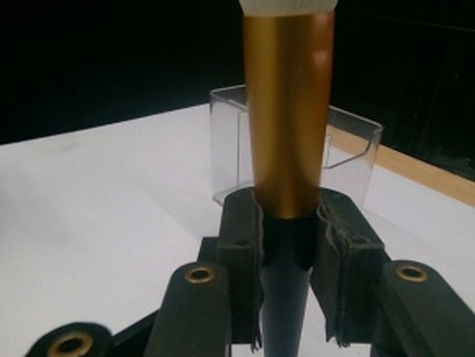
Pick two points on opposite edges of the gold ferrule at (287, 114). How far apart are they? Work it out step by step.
True span ≈ 1.8 cm
Edges: (249, 114), (326, 114)
Apparent span = 326 − 249 = 77 px
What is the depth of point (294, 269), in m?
0.096
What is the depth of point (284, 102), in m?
0.076
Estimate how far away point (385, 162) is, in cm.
46.6
